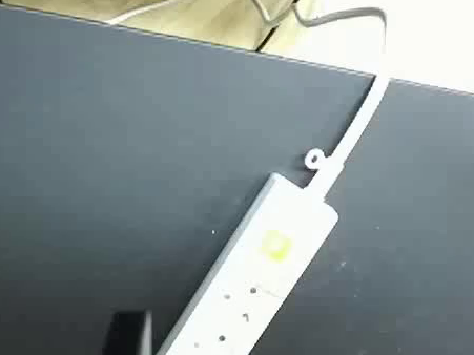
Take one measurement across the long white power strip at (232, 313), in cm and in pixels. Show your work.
Actual span ~ 5.5 cm
Opposite edges: (198, 291), (262, 333)
Apparent span = sqrt((262 - 198)**2 + (333 - 291)**2) = 77 px
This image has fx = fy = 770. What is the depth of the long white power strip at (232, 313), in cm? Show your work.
Depth = focal length * actual span / apparent span = 770 * 5.5 / 77 = 55.0 cm
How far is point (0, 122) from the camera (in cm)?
52.7
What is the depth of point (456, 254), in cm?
56.7
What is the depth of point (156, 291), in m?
0.56
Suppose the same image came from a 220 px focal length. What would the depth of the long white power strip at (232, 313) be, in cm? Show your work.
Depth = focal length * actual span / apparent span = 220 * 5.5 / 77 = 15.7 cm
